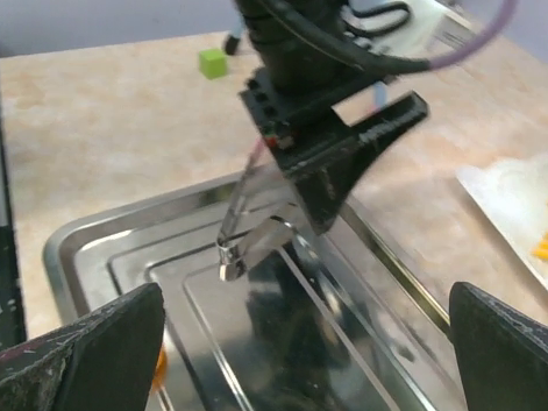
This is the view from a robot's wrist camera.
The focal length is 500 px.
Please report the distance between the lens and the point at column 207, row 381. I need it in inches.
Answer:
roughly 13.2 inches
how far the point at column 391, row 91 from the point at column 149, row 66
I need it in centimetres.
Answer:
roughly 30.0 centimetres
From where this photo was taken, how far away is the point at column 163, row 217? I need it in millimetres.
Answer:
roughly 446 millimetres
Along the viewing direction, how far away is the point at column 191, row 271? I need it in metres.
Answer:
roughly 0.404 metres
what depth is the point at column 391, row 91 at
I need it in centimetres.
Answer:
roughly 62.8 centimetres
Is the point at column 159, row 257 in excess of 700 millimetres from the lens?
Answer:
no
